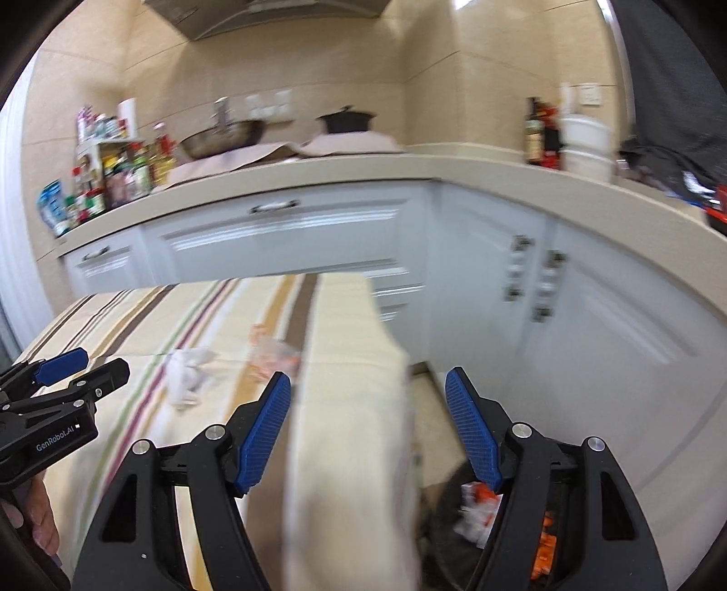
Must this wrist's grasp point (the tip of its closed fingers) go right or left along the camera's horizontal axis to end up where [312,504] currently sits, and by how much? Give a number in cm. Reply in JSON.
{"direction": "left", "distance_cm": 3.5}

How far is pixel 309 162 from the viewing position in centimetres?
56.5

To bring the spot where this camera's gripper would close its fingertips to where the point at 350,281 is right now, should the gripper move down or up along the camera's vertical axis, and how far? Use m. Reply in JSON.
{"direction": "up", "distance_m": 0.072}

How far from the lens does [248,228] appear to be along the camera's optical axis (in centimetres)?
62.4

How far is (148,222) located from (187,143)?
0.323m

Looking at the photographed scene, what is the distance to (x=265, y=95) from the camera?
83.7 cm

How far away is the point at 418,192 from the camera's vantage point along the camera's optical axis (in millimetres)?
670

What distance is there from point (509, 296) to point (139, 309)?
25.07 inches

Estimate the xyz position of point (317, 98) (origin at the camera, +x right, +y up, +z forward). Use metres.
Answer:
(-0.207, 0.862, 0.916)

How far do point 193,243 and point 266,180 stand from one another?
9.94 inches

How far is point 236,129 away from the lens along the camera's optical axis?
2.100ft

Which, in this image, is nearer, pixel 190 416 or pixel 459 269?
pixel 190 416

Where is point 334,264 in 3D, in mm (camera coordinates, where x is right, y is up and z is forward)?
(-86, 107, 721)

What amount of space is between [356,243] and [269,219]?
228 mm

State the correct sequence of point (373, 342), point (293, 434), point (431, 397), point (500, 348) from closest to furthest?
point (293, 434)
point (373, 342)
point (500, 348)
point (431, 397)

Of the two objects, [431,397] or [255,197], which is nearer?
[255,197]

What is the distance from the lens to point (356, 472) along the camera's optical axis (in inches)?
6.22

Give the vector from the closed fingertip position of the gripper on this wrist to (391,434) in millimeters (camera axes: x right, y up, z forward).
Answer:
(17, -59, 63)

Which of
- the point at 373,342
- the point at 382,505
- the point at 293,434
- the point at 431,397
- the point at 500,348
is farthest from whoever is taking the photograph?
the point at 431,397

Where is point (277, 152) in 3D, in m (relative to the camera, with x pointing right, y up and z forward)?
(-0.223, 0.380, 0.590)

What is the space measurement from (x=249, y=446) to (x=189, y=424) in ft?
0.561

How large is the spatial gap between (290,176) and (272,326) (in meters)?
0.418

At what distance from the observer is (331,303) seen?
353 mm

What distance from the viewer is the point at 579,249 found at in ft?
0.951

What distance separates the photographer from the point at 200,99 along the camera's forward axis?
0.781 metres

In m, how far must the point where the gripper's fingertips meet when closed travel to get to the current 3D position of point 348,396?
0.097

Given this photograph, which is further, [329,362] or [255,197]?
[255,197]
